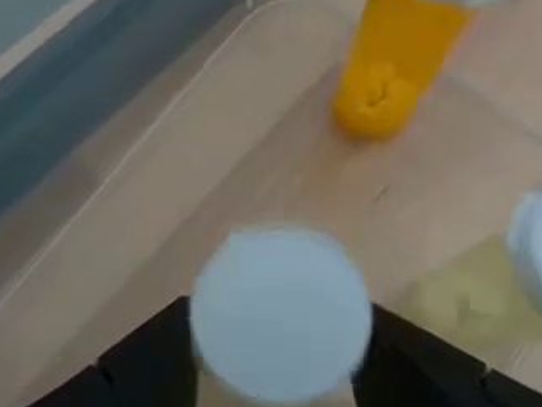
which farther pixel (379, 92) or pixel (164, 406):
Pixel (379, 92).
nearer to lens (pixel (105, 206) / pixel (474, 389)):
Pixel (474, 389).
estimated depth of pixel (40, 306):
128 millimetres.
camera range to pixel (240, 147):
148 millimetres.
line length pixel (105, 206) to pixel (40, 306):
30 millimetres.
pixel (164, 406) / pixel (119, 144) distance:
89 millimetres.
